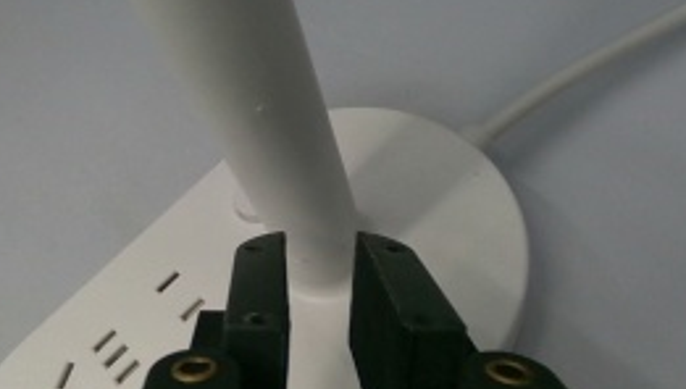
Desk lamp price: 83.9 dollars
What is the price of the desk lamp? The desk lamp costs 83.9 dollars.
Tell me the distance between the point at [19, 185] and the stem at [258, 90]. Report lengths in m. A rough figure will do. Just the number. 0.19
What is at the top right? It is a white cord running to the round base.
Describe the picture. Two black gripper jaws are around a white post that rises from a white round base, next to a white power strip with slots, on a pale grey surface.
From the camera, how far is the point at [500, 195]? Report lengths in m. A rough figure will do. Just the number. 0.16
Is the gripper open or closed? The gripper is open, with a gap between its jaws.
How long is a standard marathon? A standard marathon is about 42.2 kilometres long.
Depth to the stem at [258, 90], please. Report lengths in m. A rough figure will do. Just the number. 0.09
